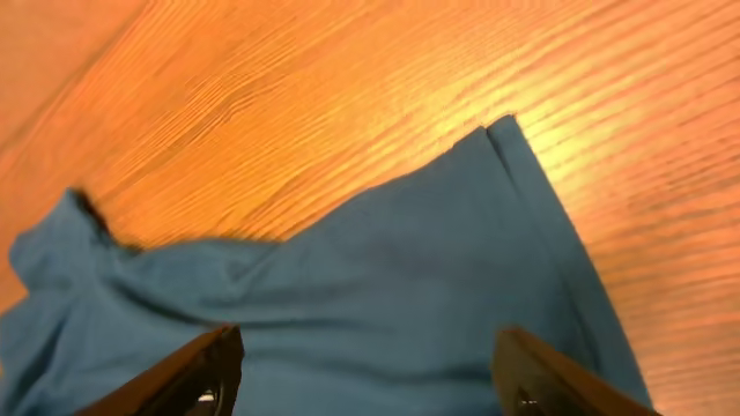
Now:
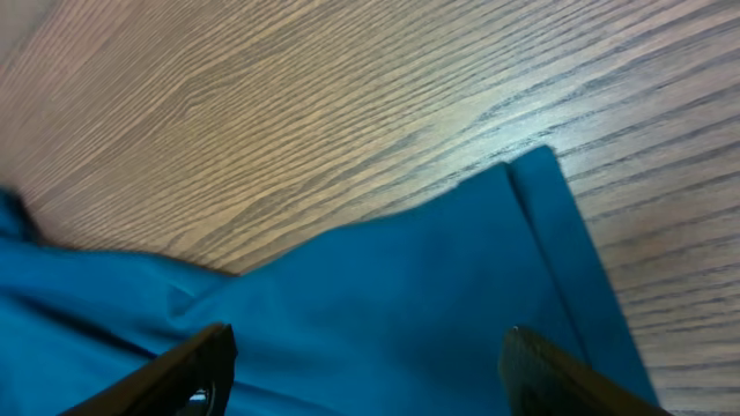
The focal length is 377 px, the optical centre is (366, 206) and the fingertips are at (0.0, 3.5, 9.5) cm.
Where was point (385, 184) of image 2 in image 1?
[392, 151]
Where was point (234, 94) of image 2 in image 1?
[271, 100]
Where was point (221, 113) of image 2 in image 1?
[261, 115]
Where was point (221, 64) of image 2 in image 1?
[259, 78]
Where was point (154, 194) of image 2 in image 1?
[203, 185]
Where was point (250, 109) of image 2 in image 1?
[284, 109]
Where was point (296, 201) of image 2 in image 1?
[325, 173]
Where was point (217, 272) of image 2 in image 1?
[263, 240]
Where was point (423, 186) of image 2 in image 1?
[420, 149]
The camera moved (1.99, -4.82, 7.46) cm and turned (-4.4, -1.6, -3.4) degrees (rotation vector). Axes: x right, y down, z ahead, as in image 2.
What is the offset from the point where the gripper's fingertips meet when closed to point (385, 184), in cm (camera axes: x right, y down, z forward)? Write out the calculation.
Same point in image 1: (392, 151)
Lens distortion: small
Without the rotation = (392, 151) rotated by (4.4, 1.6, 3.4) degrees = (407, 123)
Parallax in y = 123 - 184 = -61 px
Pixels from centre = 123 - 206 = -83 px
Depth = (focal length × move down - pixels from centre × move ahead) / parallax = (377 × (-4.82) - (-83) × 7.46) / (-61) = (-1817.14 - (-619.18)) / (-61) = -1197.96 / (-61) = 19.6 cm
Right of the camera = (x - centre x) × depth / focal length = (385 - 366) × 19.6 / 377 = 1.0 cm
Down from the camera = (y - centre y) × depth / focal length = (184 - 206) × 19.6 / 377 = -1.1 cm
Offset = (right, down, depth) - fingertips = (1.0, -1.1, 19.6) - (0.0, 3.5, 9.5) = (1.0, -4.6, 10.1) cm
Between the fingers? no
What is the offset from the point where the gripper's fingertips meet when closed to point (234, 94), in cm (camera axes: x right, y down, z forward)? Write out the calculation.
Same point in image 1: (271, 100)
Lens distortion: small
Without the rotation = (271, 100) rotated by (4.4, 1.6, 3.4) degrees = (287, 64)
Parallax in x = 287 - 234 = 53 px
Pixels from centre = 287 - 366 = -79 px
Depth = (focal length × move right - pixels from centre × move ahead) / parallax = (377 × 1.99 - (-79) × 7.46) / 53 = (750.23 - (-589.34)) / 53 = 1339.57 / 53 = 25.3 cm
Right of the camera ≈ -9.0 cm
Down from the camera ≈ -7.6 cm
Offset = (right, down, depth) - fingertips = (-9.0, -7.6, 25.3) - (0.0, 3.5, 9.5) = (-9.0, -11.1, 15.8) cm
Between the fingers? no
